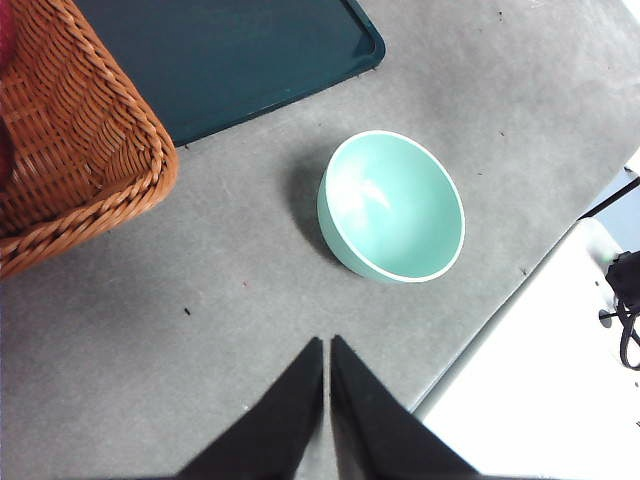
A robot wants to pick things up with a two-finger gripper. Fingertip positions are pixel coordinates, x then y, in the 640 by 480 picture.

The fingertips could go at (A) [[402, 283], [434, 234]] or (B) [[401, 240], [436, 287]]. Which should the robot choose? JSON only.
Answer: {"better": "B", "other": "too_narrow"}

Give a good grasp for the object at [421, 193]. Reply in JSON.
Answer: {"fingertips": [[319, 143], [353, 179]]}

